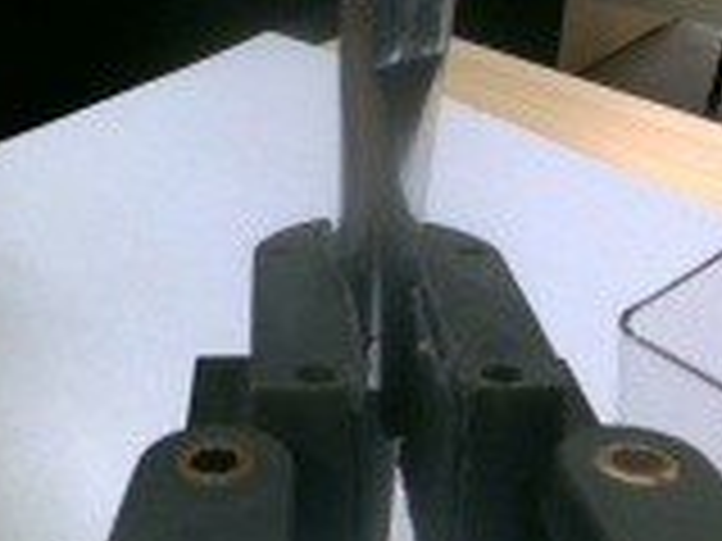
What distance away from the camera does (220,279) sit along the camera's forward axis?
423 mm

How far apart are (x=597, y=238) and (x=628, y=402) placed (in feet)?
0.661

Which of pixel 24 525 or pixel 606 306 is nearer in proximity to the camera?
pixel 24 525

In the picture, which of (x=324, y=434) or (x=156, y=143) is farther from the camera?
(x=156, y=143)

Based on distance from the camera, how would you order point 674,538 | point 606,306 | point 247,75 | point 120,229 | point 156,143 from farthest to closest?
point 247,75, point 156,143, point 120,229, point 606,306, point 674,538

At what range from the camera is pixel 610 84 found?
6.680ft

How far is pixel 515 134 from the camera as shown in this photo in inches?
19.76

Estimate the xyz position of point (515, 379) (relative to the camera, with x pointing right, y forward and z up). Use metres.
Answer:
(0.012, 0.076, -0.008)

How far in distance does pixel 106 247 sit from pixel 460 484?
0.396m

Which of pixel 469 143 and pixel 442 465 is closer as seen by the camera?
pixel 442 465

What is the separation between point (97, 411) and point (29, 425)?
0.084 ft

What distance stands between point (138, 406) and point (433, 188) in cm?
18.0

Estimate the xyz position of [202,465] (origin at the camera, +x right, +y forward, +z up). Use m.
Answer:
(-0.011, 0.067, -0.013)

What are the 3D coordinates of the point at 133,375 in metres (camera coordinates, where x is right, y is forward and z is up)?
(-0.088, 0.376, -0.040)

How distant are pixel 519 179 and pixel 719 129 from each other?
0.132 m

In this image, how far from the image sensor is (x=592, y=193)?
1.479ft

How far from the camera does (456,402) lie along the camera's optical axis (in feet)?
0.250

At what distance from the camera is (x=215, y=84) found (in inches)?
23.21

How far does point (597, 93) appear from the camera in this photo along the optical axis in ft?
1.899

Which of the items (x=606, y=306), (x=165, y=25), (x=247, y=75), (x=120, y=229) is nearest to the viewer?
(x=606, y=306)

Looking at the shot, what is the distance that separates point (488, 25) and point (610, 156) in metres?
0.823

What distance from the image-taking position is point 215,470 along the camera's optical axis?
6.7 cm

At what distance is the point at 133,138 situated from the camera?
0.544 m
